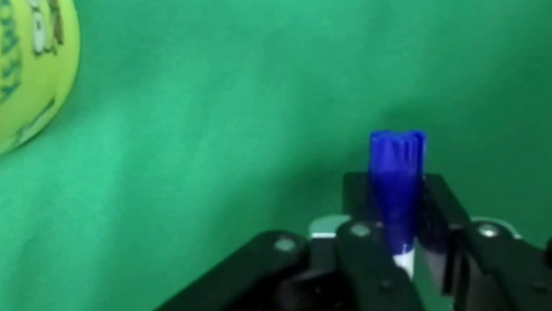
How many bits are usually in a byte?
Eight

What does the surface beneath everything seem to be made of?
Fabric, by the look of it

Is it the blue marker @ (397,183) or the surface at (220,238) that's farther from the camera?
surface at (220,238)

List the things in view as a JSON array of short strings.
["blue marker-like object with a white part", "black gripper", "yellow-green rounded object with printed pictures", "green surface"]

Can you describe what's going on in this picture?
A black gripper is holding a blue, marker-like object with a white part over a plain green surface. A rounded yellow-green object with printed pictures is partly visible in the upper left corner. The picture is a little blurry.

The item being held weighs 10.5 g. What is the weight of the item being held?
10.5 g

